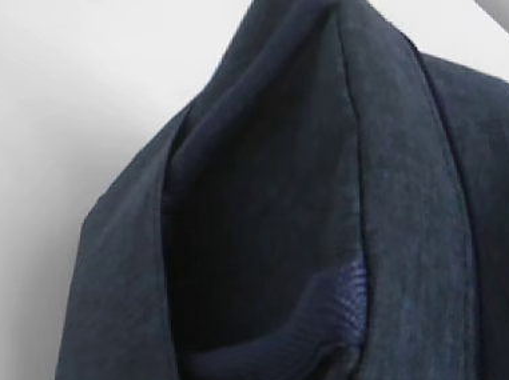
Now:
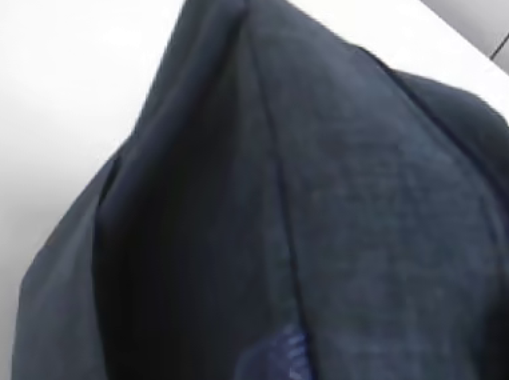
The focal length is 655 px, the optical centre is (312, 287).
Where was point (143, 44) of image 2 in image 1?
[192, 13]
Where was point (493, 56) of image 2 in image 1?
out of view
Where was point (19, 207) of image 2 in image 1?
[76, 157]
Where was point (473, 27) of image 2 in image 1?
[506, 16]
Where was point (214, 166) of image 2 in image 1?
[275, 121]
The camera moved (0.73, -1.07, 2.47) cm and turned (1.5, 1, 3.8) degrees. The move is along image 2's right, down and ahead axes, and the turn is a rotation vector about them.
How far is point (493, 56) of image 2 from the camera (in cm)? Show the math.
In image 1: out of view, so can't triangulate
Depth ≈ 59.4 cm
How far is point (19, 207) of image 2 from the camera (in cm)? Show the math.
In image 1: (76, 157)
Lens distortion: small
Without the rotation = (76, 157) rotated by (-1.5, -1, -3.8) degrees = (57, 190)
Parallax in x = 57 - 19 = 38 px
Pixels from centre = 57 - 312 = -255 px
Depth = (focal length * move right - pixels from centre * move ahead) / parallax = (655 * 0.73 - (-255) * 2.47) / 38 = (478.15 - (-629.85)) / 38 = 1108 / 38 = 29.2 cm
